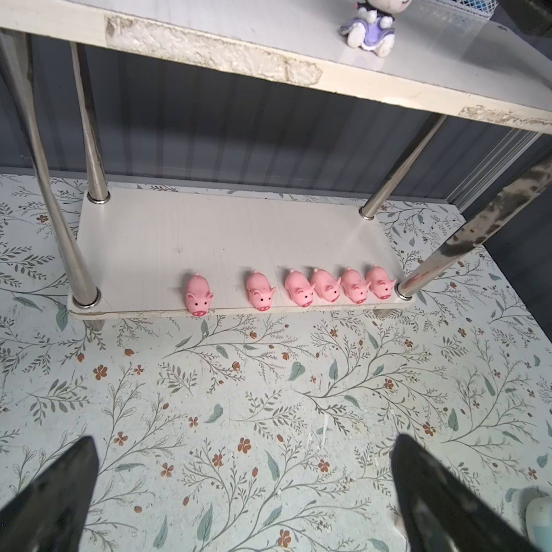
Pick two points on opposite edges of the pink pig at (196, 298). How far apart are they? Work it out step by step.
Actual size ≈ 4.3 cm
Opposite edges: (191, 313), (204, 278)
Apparent size = √((204 - 191)² + (313 - 278)²) = 37 px
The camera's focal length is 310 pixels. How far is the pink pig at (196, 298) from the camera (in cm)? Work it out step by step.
Distance from the camera = focal length × actual size / apparent size = 310 × 4.3 / 37 = 36.0 cm
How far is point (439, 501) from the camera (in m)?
0.07
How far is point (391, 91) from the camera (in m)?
0.20
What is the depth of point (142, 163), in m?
0.59
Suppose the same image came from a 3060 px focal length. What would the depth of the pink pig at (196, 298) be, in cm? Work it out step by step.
Distance from the camera = focal length × actual size / apparent size = 3060 × 4.3 / 37 = 355.6 cm
